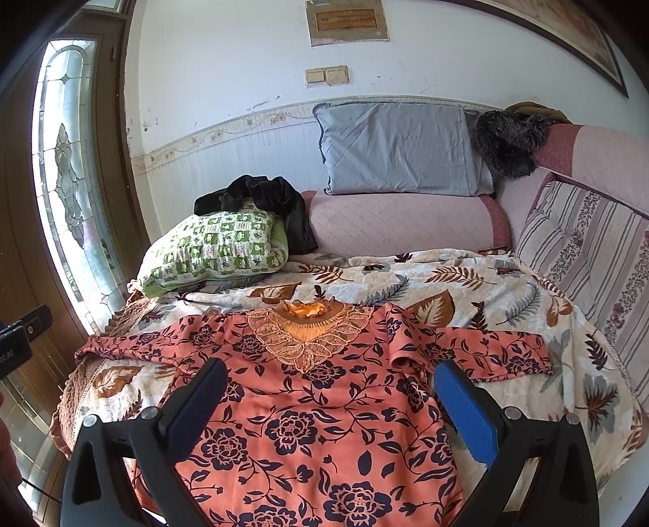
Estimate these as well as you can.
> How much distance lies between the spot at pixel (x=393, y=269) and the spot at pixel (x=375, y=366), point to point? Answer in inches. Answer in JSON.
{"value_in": 14.8}
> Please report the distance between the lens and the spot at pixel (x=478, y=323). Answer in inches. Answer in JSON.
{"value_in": 18.9}
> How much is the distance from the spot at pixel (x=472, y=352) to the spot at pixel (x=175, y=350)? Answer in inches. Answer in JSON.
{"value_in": 23.7}
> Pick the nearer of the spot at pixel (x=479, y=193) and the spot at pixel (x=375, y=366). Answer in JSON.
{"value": "spot at pixel (x=375, y=366)"}
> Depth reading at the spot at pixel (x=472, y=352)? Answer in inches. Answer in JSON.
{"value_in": 15.8}
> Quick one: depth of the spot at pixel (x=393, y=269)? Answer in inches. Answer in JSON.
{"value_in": 28.1}
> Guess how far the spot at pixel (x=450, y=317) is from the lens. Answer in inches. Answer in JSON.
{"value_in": 20.2}
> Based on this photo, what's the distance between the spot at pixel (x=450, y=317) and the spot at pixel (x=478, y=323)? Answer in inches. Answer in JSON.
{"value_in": 2.7}
